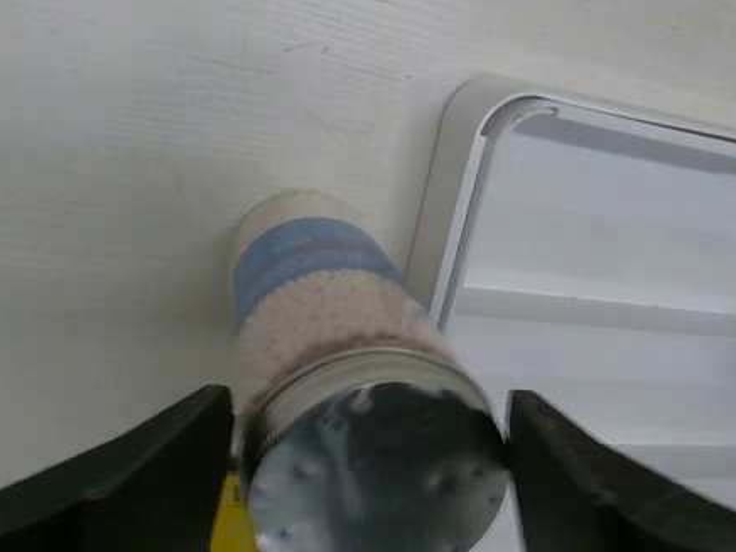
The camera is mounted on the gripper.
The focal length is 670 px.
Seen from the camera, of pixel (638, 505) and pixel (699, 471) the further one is pixel (699, 471).
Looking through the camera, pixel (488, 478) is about 139 millimeters away.
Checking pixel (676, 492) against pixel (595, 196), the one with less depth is pixel (676, 492).
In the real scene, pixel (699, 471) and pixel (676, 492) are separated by 332 millimeters, point to point.
